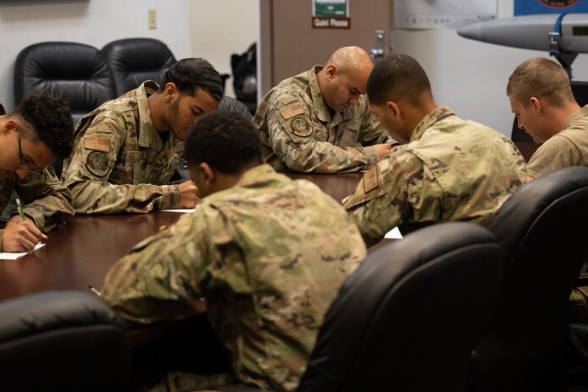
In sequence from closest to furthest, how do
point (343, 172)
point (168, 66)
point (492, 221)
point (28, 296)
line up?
point (28, 296), point (492, 221), point (343, 172), point (168, 66)

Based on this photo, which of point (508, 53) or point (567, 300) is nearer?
point (567, 300)

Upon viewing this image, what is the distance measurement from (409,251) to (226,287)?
385mm

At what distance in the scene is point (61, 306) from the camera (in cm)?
141

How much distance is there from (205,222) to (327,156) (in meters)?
1.93

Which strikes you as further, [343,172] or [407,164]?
[343,172]

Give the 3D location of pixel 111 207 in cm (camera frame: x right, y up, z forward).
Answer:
(-59, -4, 301)

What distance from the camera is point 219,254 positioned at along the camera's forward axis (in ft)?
5.91

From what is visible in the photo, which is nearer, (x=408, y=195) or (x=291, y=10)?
(x=408, y=195)

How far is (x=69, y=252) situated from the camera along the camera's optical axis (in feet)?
8.32

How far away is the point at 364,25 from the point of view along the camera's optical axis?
6.42 metres

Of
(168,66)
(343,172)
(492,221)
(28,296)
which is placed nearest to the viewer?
(28,296)

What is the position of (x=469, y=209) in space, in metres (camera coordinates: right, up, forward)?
(0.46, -0.03, 2.45)

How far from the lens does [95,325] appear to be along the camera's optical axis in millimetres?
1446

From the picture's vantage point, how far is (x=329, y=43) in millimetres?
6541

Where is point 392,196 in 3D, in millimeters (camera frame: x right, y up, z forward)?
(258, -1, 2457)

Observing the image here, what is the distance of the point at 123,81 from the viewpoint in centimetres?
610

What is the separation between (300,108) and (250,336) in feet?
6.74

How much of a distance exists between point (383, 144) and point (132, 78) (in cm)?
263

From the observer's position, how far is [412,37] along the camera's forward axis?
6854 mm

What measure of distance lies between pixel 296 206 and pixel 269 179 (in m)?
0.10

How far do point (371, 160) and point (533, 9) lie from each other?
306 cm

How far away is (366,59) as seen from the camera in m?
3.84
